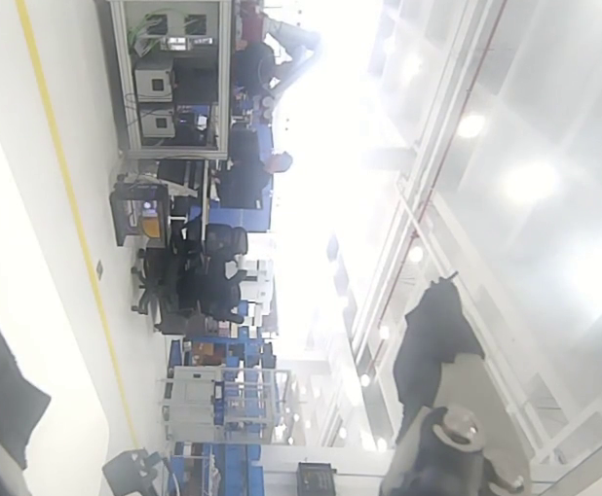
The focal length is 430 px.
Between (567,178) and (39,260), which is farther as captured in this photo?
(567,178)

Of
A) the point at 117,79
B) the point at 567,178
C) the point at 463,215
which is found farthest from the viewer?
the point at 463,215

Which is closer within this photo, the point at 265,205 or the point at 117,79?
the point at 117,79

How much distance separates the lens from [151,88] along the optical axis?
128.23 inches

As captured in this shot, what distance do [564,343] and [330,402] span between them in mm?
3761

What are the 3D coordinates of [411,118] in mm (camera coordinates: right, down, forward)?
(1641, -2065, 7691)

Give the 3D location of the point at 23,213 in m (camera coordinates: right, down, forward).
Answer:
(-0.366, -0.046, 0.511)

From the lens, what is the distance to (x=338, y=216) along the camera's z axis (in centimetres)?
780.3

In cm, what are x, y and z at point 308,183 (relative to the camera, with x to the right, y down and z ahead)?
(2.2, -104.7, 741.2)

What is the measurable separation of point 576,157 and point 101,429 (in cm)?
570.2

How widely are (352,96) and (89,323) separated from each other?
632.0cm

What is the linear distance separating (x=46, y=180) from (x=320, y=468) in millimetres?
5810

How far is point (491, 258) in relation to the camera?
648.0cm

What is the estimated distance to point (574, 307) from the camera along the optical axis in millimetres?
5399

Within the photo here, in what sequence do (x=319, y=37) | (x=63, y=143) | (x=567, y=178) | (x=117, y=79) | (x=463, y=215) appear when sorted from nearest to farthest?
(x=63, y=143), (x=117, y=79), (x=319, y=37), (x=567, y=178), (x=463, y=215)

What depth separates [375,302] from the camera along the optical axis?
834.0 centimetres

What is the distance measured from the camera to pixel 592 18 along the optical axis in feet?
17.178

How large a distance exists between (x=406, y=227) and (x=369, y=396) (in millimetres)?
2979

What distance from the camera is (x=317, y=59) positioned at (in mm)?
3706

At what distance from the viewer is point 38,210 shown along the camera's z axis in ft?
6.425

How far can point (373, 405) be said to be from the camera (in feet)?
25.339

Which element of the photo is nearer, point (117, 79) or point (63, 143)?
point (63, 143)

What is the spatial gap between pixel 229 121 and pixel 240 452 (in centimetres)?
489.8
